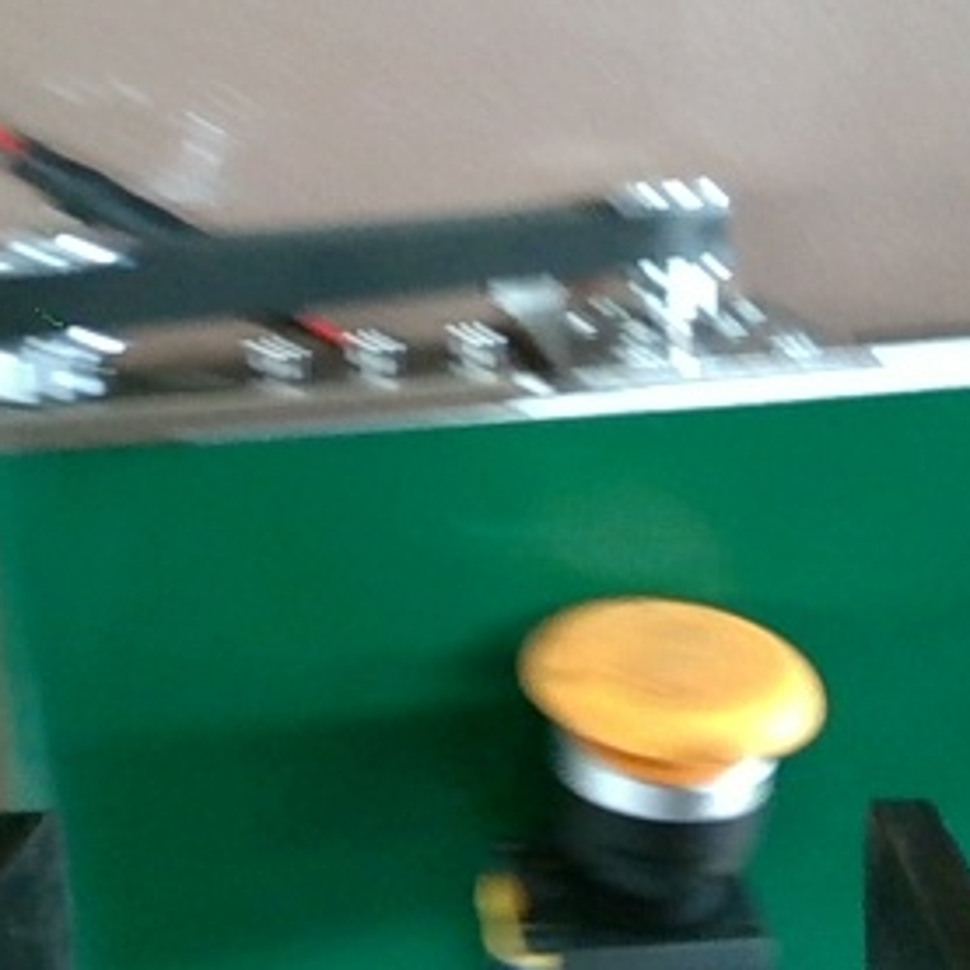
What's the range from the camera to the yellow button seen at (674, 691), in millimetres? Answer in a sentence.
The depth of the yellow button seen at (674, 691) is 190 mm.

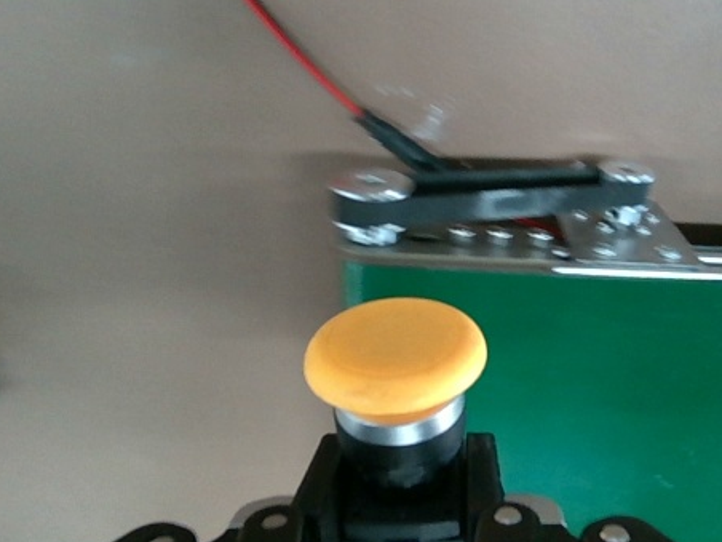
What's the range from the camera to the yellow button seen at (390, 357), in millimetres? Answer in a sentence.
The depth of the yellow button seen at (390, 357) is 131 mm.

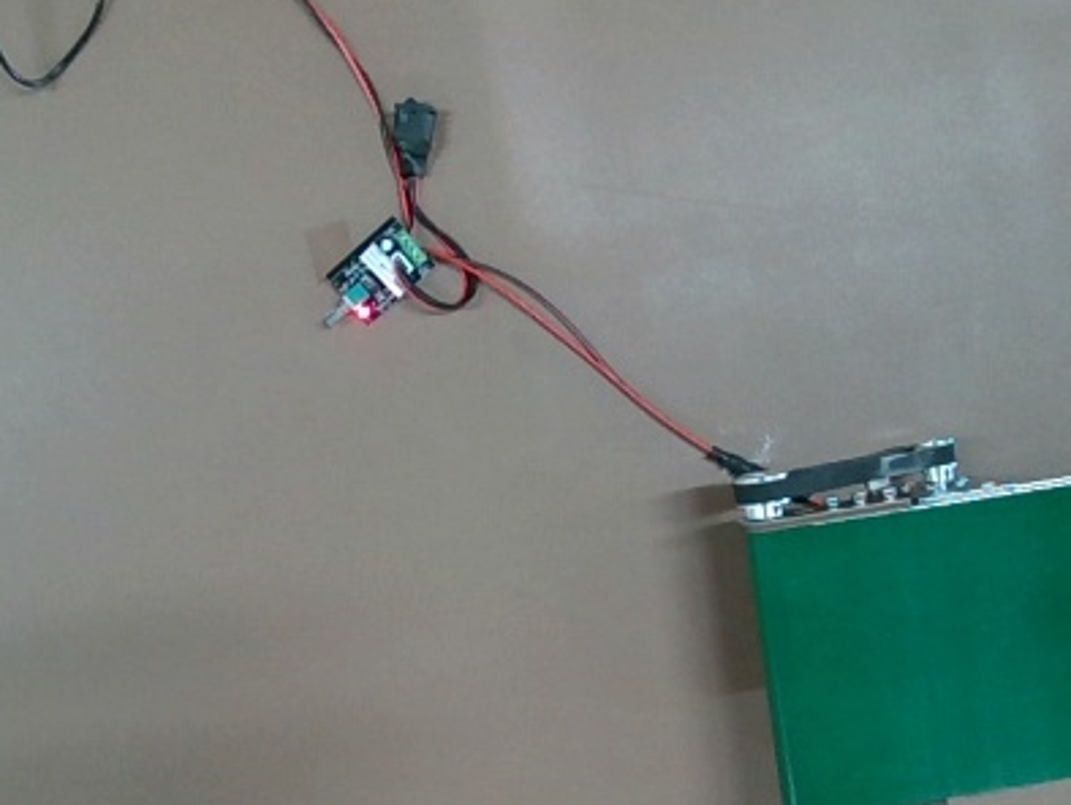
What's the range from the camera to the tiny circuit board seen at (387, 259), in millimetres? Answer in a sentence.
The depth of the tiny circuit board seen at (387, 259) is 560 mm.

